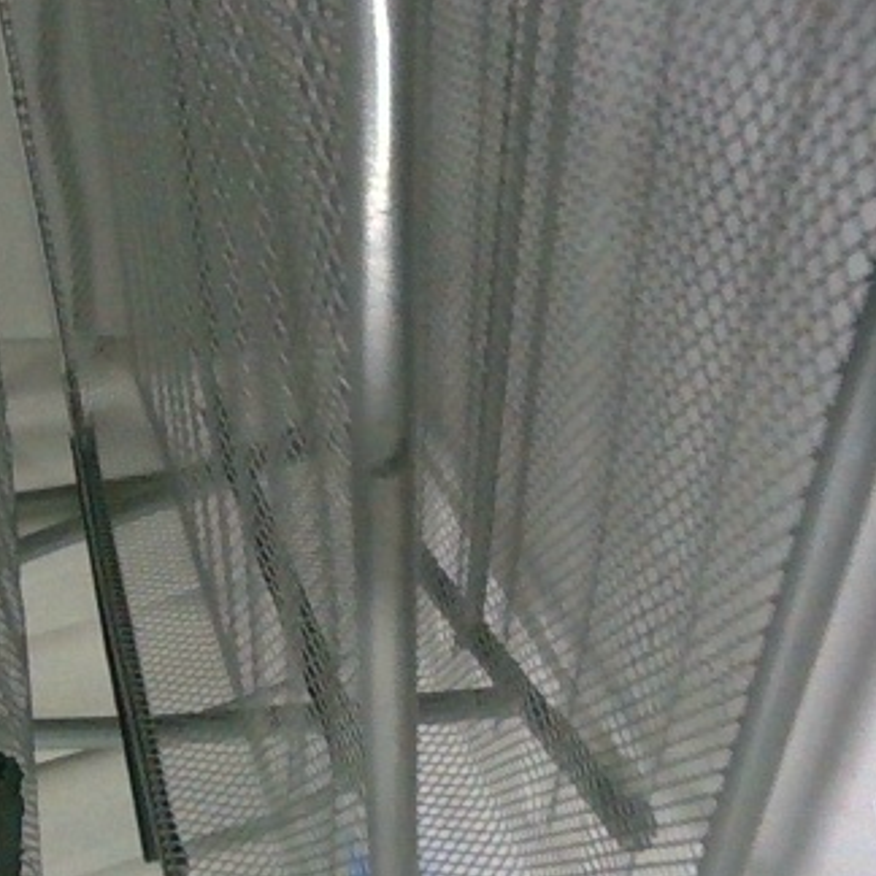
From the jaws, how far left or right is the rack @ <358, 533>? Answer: 0.005 meters to the left, more or less.
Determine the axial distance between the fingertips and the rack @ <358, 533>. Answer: 0.013 meters along the approach axis.
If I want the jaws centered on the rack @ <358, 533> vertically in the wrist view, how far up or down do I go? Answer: Go 0.016 meters up.
